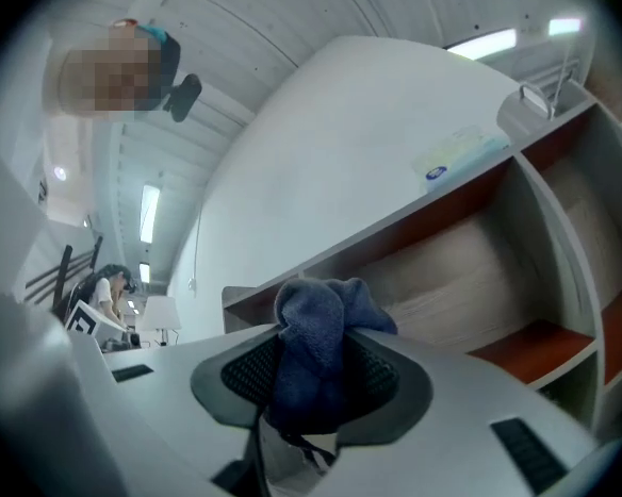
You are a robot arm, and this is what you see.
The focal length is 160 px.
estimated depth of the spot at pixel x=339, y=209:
15 in
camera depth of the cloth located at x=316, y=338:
4 in
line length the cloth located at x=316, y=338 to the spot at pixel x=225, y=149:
87 in
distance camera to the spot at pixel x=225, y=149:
64 in
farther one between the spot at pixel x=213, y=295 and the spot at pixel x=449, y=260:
The spot at pixel x=213, y=295
